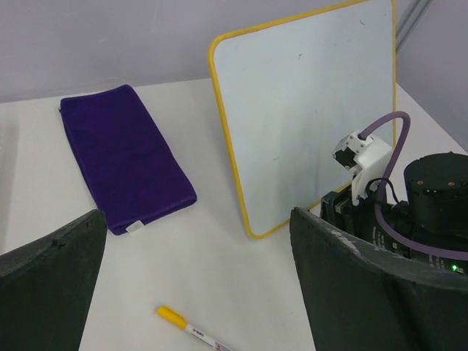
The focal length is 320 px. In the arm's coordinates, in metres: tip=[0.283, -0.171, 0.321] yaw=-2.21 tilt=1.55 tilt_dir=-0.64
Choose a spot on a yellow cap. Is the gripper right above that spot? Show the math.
Yellow cap: pixel (167, 314)
Where the gripper would land: (177, 344)
Error right in the image ≈ -0.014 m
Error up in the image ≈ 0.033 m
Image right, in the arm's axes = (cos(yaw), sin(yaw)) = (cos(-2.21), sin(-2.21)) = (-0.597, -0.803)
Image up, in the arm's axes = (-sin(yaw), cos(yaw)) = (0.803, -0.597)
Move = error right · image right + error up · image up = -0.014 · (-0.597, -0.803) + 0.033 · (0.803, -0.597) = (0.035, -0.008) m
Target = tip + move = (0.283, -0.171) + (0.035, -0.008) = (0.318, -0.179) m
Length of the move = √(0.035² + (-0.008)²) = 0.036 m
Lined up (within 0.02 m)? 0.036 ≥ 0.02, so no
